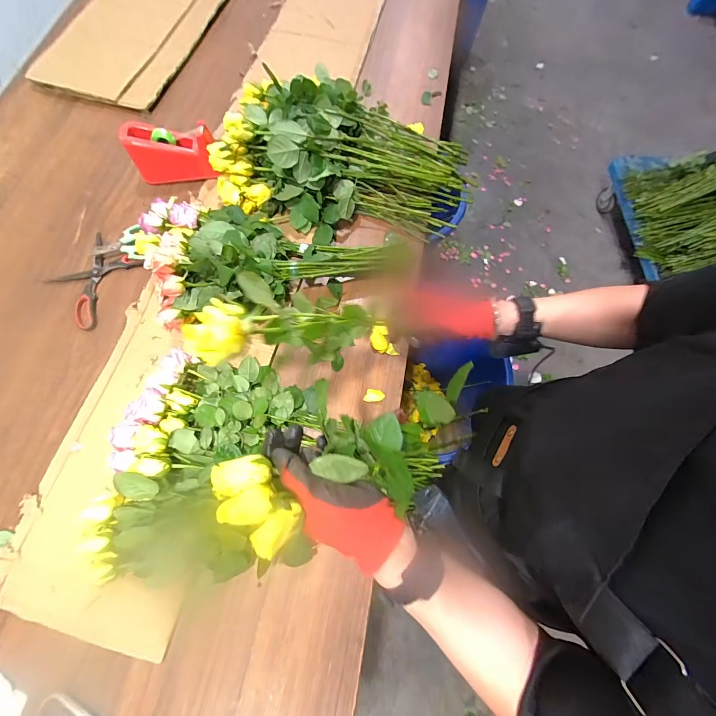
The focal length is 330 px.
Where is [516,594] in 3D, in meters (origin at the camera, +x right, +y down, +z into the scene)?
(0.185, 0.276, 0.384)

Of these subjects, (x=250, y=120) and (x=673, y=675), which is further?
(x=250, y=120)

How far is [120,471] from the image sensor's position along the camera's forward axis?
519mm

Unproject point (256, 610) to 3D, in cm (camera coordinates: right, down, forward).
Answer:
(-16.0, 40.1, 52.9)

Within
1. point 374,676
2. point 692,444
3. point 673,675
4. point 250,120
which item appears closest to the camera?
point 673,675

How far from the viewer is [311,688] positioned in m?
0.500

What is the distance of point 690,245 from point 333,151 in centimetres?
209.1

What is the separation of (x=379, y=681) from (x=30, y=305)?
141.7 centimetres

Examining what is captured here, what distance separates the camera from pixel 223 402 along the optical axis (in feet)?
1.913

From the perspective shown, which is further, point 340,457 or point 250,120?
point 250,120

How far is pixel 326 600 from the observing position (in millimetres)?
536

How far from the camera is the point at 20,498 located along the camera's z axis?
1.942 feet

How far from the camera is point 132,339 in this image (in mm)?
679

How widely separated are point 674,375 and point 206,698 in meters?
0.718

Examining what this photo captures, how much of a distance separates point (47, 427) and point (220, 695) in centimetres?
54.9

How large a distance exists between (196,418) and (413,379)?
3.133ft

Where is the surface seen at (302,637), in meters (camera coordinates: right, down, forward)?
(-0.087, 0.435, 0.519)

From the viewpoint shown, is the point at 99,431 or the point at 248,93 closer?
the point at 99,431

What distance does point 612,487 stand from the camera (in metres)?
0.232

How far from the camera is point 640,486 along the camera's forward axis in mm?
216

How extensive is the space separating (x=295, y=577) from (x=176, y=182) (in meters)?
0.916

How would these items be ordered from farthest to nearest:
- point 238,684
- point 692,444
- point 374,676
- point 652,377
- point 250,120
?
point 374,676 > point 250,120 > point 238,684 > point 652,377 > point 692,444

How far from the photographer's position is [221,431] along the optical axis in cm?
55.0
